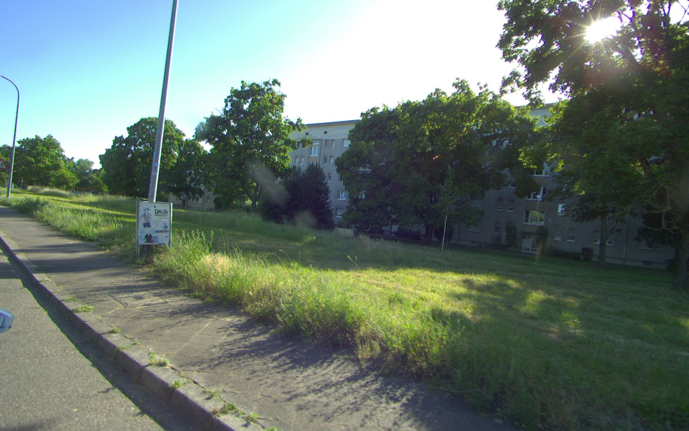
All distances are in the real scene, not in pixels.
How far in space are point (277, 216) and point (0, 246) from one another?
33.4 m

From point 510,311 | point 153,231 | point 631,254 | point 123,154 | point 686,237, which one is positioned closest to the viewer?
point 510,311

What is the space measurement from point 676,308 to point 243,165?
2617 centimetres

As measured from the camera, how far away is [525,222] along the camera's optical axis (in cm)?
4078

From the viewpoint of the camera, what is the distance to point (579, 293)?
9354 mm

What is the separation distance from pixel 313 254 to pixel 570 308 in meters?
7.49

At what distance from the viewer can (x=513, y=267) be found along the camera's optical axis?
684 inches

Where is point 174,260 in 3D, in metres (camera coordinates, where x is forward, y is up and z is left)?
(6.56, -0.62, 3.18)

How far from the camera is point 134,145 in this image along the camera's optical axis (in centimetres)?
6094

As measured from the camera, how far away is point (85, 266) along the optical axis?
7.11m

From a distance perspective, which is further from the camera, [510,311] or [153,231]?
[153,231]

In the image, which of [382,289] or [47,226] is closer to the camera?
[382,289]

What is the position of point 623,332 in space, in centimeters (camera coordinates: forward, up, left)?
(558, -162, -438)

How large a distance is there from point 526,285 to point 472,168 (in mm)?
25699

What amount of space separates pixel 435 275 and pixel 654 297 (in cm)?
650

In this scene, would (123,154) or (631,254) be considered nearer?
(631,254)

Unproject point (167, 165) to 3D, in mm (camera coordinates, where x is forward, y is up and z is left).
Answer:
(73037, 11941, 36954)

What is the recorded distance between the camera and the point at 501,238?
41848 millimetres

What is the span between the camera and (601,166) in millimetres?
9816

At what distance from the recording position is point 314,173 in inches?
1724

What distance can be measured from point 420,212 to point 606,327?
989 inches

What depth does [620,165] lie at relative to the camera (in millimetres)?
8095

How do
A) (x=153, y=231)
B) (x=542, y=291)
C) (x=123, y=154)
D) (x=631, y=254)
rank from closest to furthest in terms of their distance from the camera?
(x=153, y=231) < (x=542, y=291) < (x=631, y=254) < (x=123, y=154)
